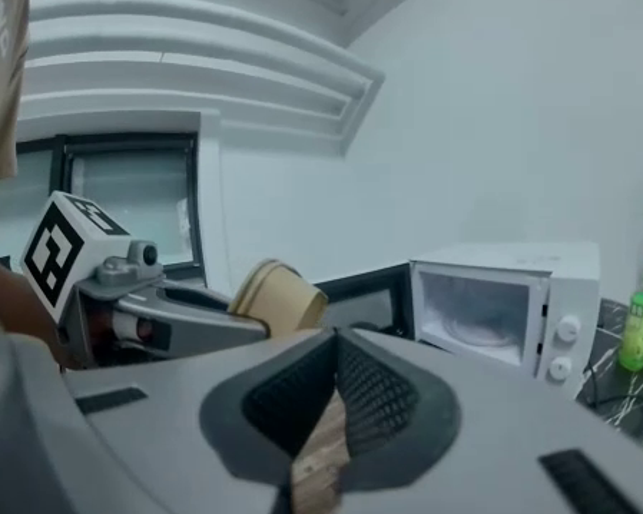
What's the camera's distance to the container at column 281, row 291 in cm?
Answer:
Depth: 15.8cm.
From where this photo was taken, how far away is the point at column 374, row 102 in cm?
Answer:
Close to 117.2cm.
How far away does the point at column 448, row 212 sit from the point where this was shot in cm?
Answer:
That's 97.6cm.
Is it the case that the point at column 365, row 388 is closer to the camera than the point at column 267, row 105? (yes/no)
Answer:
Yes.
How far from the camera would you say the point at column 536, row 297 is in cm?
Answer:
About 28.0cm.
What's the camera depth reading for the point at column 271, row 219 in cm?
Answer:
133.7cm from the camera.
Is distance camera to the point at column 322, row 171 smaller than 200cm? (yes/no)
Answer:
Yes.
